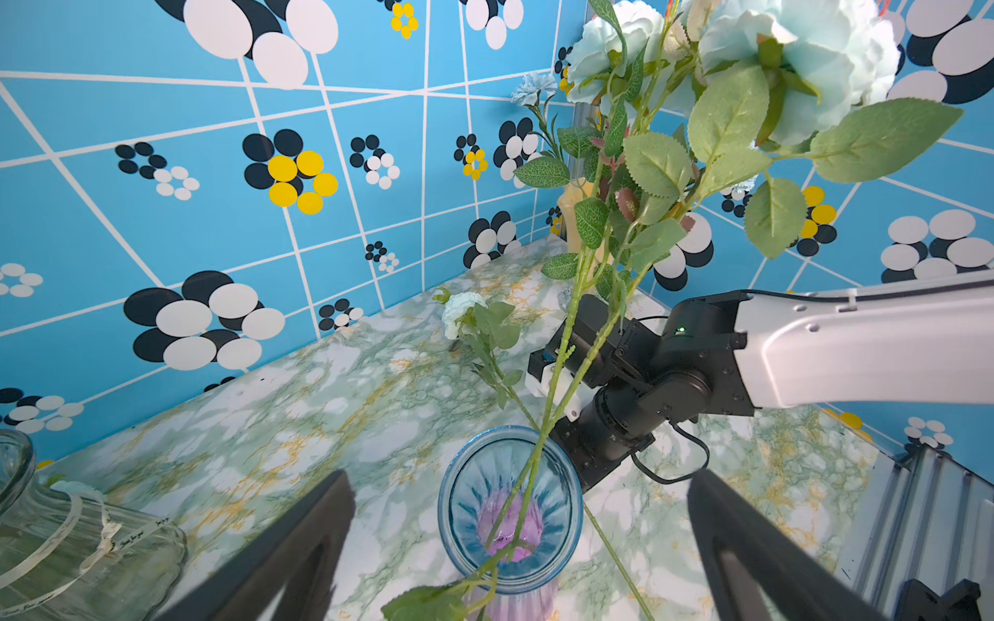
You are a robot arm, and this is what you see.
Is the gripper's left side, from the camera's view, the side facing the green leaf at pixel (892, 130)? no
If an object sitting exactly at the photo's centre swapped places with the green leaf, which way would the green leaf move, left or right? left
